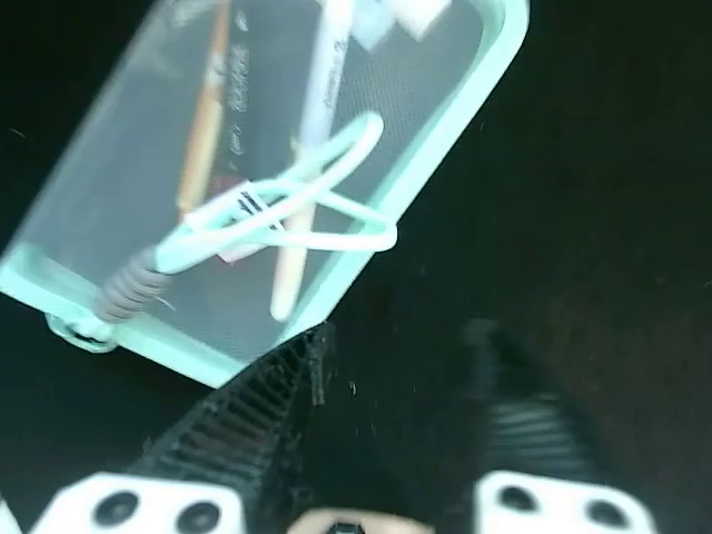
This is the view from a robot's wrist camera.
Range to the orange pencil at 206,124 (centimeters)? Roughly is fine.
roughly 23 cm
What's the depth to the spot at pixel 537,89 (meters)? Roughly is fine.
roughly 0.22 m
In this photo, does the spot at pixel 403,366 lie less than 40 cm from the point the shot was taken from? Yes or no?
yes
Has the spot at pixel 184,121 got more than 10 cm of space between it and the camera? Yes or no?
yes
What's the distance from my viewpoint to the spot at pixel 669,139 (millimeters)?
roughly 221 mm
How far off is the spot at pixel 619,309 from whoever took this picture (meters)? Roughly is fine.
roughly 0.24 m
